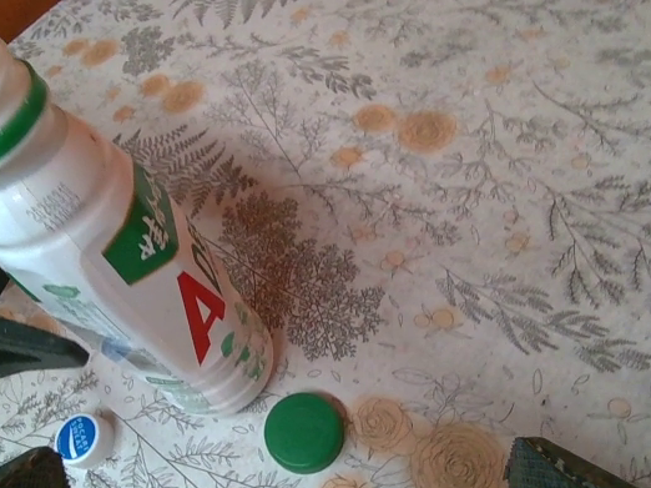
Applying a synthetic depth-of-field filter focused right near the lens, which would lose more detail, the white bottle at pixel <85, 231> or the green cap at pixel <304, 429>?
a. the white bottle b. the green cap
b. the green cap
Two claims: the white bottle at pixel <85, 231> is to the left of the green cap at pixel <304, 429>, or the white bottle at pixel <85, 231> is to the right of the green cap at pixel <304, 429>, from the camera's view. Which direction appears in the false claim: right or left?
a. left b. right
b. right
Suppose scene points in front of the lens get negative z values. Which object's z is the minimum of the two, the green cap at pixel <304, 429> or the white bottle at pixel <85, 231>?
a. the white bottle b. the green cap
b. the green cap
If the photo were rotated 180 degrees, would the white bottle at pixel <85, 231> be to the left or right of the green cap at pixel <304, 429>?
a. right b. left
a. right
